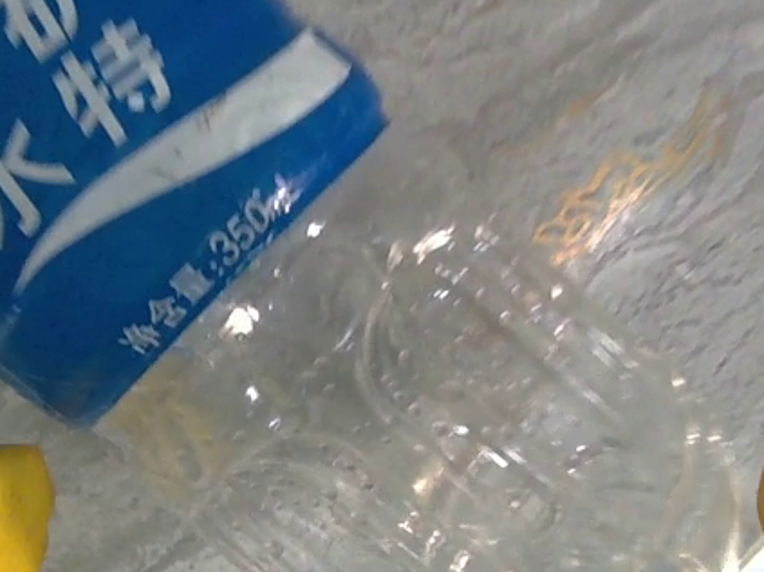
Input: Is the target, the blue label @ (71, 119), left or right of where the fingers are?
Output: left
